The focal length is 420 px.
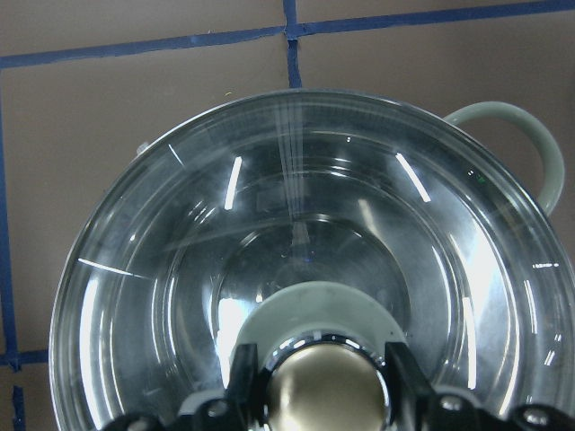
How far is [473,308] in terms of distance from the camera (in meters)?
0.229

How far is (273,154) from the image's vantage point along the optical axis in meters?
0.226

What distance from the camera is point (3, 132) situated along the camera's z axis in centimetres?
33.1

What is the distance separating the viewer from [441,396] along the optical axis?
0.114m

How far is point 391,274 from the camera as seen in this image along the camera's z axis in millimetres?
285

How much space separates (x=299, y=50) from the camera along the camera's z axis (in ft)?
1.084

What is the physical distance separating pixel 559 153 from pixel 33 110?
1.202 ft

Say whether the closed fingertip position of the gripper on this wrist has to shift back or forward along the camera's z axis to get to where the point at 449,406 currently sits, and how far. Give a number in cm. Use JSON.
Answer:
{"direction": "back", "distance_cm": 5.1}

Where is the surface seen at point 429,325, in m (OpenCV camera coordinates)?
(0.086, 0.071, 0.261)

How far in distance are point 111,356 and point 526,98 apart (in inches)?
13.39

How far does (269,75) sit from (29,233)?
0.227 m

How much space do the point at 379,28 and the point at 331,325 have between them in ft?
0.872

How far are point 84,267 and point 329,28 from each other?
0.253 metres

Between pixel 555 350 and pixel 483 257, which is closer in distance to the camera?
pixel 555 350

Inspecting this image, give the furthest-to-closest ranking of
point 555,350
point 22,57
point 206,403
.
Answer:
point 22,57, point 555,350, point 206,403

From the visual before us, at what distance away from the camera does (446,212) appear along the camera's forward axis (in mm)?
225

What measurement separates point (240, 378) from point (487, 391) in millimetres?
154

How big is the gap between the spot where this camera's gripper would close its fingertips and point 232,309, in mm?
130

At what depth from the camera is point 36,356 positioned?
12.68 inches

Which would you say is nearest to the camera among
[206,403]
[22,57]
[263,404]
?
[206,403]

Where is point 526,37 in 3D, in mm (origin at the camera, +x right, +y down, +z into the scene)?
(185, -139, 328)

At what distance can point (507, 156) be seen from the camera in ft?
1.063

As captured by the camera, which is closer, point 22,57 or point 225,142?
point 225,142

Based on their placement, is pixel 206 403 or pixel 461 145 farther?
pixel 461 145

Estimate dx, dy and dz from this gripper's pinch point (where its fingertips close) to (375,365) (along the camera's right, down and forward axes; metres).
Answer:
(0.016, -0.010, -0.024)

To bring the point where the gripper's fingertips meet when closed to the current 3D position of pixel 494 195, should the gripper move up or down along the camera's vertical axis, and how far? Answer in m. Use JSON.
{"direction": "up", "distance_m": 0.068}

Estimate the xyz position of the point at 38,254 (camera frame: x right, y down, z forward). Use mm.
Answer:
(-200, 33, 325)
